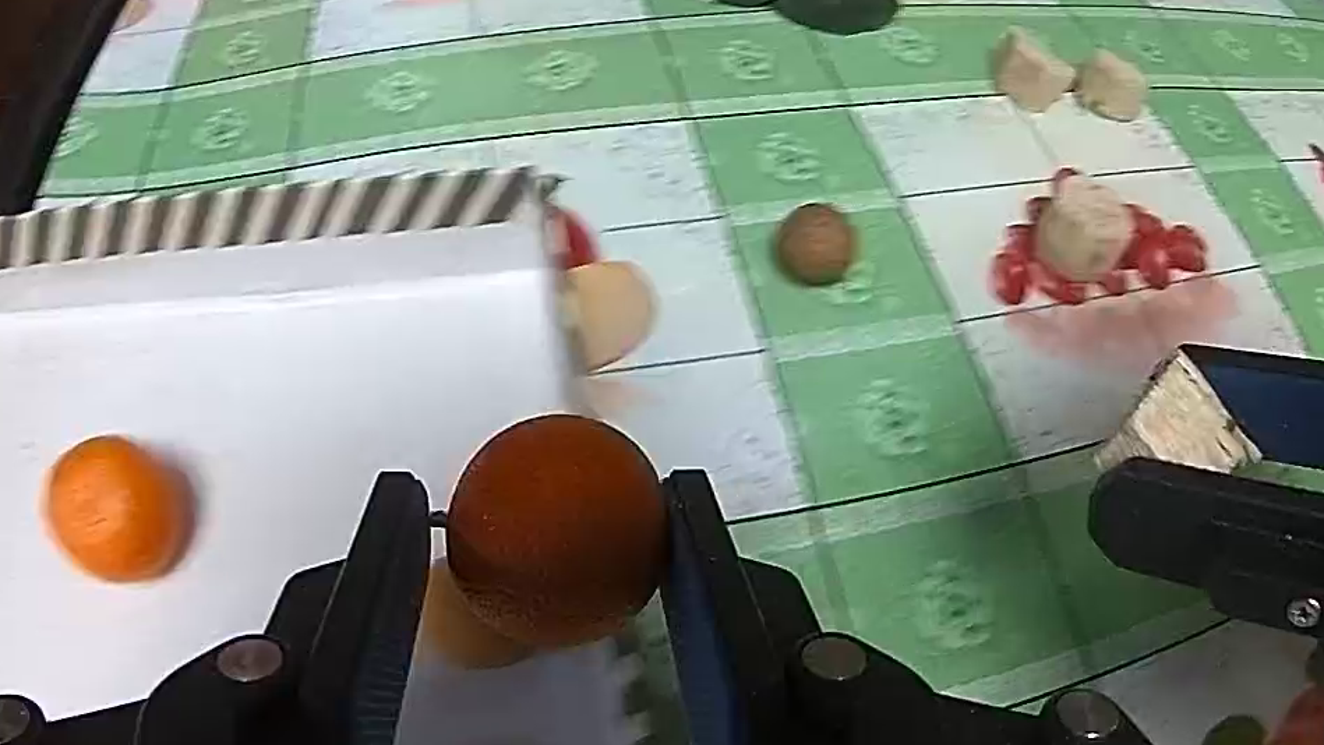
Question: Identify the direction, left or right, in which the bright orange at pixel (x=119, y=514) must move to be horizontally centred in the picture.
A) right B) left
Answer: A)

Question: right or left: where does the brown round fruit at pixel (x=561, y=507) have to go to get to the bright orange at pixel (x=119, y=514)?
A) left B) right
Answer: A)

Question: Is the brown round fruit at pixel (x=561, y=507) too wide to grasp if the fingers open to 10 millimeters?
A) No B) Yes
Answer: B)

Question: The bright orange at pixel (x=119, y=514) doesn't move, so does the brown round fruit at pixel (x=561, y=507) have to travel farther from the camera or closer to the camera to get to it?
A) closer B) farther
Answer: B)

